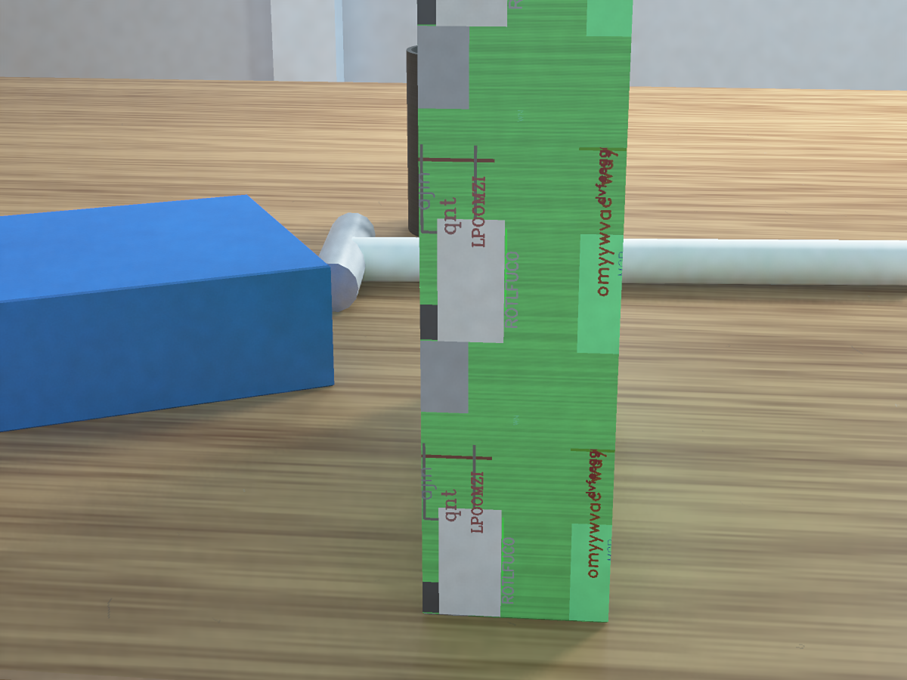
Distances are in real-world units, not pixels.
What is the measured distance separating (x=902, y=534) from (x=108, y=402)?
1.063ft

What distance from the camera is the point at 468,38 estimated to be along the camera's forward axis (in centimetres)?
38.1

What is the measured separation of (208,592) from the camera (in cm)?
45.5

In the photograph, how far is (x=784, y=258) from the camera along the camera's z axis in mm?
765

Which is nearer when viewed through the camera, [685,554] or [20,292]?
[685,554]

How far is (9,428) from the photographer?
0.582 metres

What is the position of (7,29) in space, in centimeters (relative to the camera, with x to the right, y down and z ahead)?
(-110.1, -76.7, 345.1)

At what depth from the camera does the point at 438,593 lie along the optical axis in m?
0.438

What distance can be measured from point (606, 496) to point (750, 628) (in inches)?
2.50

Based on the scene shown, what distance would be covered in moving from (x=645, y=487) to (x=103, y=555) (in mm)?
200

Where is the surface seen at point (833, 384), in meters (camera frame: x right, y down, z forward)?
(0.172, 0.020, 0.634)

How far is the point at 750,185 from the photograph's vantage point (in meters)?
1.019

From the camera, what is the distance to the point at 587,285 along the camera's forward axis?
15.78 inches

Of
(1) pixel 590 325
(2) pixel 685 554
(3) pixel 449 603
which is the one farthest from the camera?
(2) pixel 685 554

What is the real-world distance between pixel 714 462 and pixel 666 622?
12.8 cm

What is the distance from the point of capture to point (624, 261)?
2.518ft

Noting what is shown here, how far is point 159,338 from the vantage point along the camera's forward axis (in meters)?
0.595

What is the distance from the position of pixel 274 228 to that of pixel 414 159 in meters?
0.212

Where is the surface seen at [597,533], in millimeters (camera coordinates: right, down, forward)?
(44, 59, 426)

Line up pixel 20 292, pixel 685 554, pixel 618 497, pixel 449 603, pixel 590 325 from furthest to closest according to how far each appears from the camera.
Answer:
pixel 20 292, pixel 618 497, pixel 685 554, pixel 449 603, pixel 590 325

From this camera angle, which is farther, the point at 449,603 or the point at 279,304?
the point at 279,304

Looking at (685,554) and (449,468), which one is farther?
(685,554)

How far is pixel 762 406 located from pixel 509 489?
0.220 m
